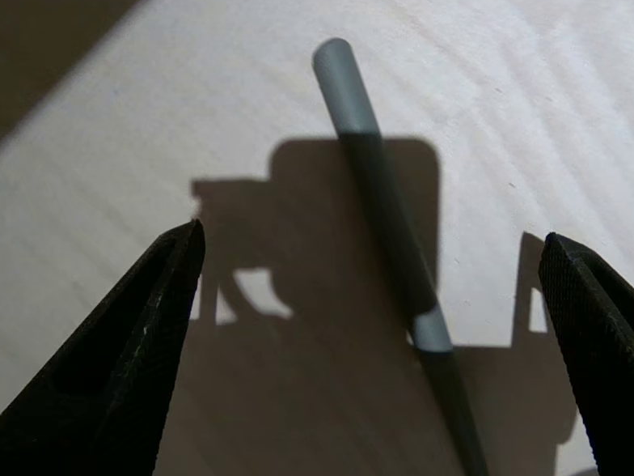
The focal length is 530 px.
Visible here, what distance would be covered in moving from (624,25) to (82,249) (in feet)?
0.498

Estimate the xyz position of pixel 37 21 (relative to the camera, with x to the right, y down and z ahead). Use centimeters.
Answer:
(-7.2, -5.6, 13.9)

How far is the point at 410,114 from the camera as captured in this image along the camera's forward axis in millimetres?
135

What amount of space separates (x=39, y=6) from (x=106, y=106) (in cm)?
3.0

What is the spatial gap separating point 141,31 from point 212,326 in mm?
79

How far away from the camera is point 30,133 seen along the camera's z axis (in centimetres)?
14.2

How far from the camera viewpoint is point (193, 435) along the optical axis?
0.149m

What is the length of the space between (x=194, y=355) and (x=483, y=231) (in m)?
0.085

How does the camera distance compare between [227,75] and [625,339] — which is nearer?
[625,339]

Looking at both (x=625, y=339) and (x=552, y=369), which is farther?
(x=552, y=369)

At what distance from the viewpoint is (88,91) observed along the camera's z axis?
5.50 inches

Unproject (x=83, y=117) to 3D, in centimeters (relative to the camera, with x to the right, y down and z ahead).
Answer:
(-6.1, -3.1, 14.0)

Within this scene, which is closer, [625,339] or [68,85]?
[625,339]

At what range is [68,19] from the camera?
138mm

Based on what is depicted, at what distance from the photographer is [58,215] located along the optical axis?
0.143 metres

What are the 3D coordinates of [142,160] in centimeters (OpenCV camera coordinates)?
(-4.6, -2.0, 14.1)

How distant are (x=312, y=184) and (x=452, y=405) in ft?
0.235

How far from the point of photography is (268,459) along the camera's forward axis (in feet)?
0.485

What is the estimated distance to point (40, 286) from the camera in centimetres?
14.6

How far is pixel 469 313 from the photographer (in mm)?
140

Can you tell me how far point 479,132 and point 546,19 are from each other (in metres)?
0.032
